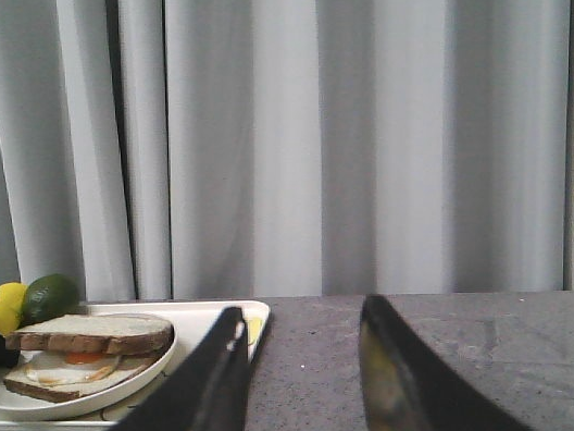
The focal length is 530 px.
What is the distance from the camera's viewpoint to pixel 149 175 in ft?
2.465

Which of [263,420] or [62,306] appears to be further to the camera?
[62,306]

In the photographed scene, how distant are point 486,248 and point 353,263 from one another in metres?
0.188

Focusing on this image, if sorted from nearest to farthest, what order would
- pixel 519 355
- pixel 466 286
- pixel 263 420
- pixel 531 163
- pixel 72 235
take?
pixel 263 420, pixel 519 355, pixel 531 163, pixel 466 286, pixel 72 235

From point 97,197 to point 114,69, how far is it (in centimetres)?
18.0

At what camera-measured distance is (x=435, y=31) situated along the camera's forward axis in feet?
2.235

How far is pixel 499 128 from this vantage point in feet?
2.330

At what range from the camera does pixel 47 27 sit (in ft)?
2.493

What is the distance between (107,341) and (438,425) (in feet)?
1.709

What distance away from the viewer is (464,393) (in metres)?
0.076

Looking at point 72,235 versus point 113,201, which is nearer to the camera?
point 113,201

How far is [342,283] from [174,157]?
0.989 feet

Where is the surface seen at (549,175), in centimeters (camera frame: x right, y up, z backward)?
(34.4, 5.2, -69.8)

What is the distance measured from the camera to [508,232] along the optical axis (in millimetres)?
737

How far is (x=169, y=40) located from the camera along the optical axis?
70.9cm

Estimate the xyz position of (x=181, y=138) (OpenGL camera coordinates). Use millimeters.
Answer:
(-146, 106, -736)

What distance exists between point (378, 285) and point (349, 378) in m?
0.264

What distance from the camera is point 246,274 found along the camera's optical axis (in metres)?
0.824

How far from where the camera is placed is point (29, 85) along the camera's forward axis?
76.6 cm

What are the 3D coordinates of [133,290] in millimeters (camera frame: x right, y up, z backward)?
(-228, -110, -805)

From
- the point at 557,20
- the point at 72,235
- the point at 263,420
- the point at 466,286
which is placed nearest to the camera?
the point at 263,420

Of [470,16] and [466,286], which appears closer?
[470,16]

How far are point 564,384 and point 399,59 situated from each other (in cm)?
42.8
